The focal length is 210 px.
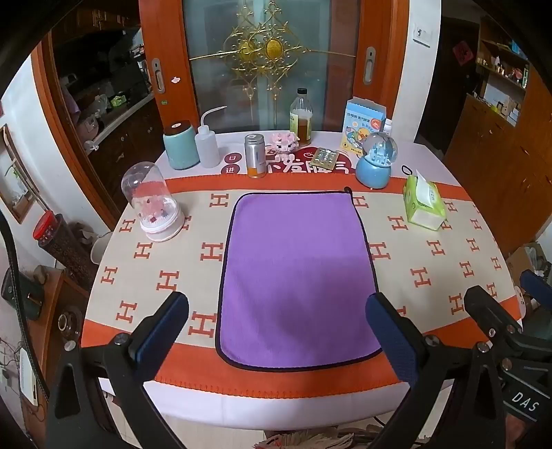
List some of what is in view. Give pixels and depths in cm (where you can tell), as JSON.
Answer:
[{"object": "glass dome ornament", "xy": [151, 203]}, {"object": "oil bottle", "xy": [301, 117], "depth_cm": 59.1}, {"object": "green tissue pack", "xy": [424, 203], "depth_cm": 41.2}, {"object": "blue snow globe", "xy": [376, 159], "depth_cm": 48.5}, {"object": "metal can", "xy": [255, 155], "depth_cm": 50.9}, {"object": "purple towel", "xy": [296, 276], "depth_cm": 37.9}]

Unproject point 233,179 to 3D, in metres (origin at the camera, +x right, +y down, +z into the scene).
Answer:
(-0.113, -0.149, 0.561)

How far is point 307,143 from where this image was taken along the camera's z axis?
67.1 cm

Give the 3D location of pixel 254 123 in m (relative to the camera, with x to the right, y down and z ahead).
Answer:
(-0.084, -0.458, 0.799)

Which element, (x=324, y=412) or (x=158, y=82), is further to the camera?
(x=158, y=82)

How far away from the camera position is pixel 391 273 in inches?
14.91

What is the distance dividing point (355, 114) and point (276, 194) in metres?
0.370

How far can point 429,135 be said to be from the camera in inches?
90.57

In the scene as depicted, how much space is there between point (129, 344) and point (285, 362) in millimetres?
282

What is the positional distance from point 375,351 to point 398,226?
30.2cm

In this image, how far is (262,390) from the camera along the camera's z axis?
26.0 cm

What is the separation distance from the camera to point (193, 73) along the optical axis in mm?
577

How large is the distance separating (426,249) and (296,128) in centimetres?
51.5

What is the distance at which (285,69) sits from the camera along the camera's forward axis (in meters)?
0.597

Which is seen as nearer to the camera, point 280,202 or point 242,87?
point 280,202

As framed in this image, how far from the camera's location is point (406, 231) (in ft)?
1.456

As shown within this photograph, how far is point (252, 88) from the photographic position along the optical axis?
2.189 ft

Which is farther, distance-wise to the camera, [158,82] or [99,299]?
[158,82]
